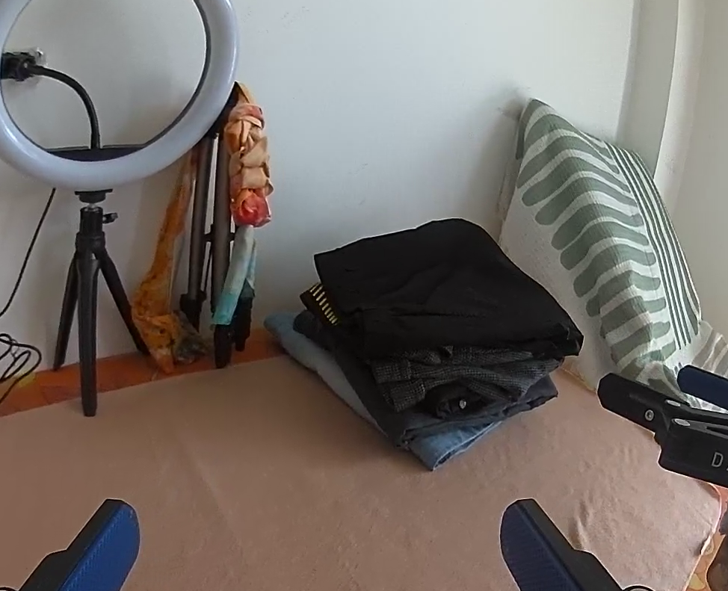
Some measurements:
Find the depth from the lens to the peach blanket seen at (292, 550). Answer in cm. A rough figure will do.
29 cm
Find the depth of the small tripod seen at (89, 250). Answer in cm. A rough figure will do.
38 cm
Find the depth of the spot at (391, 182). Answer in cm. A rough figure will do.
66 cm
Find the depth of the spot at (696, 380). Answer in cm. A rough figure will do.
24 cm
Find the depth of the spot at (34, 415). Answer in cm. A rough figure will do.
36 cm
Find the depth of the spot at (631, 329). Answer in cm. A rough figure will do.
63 cm
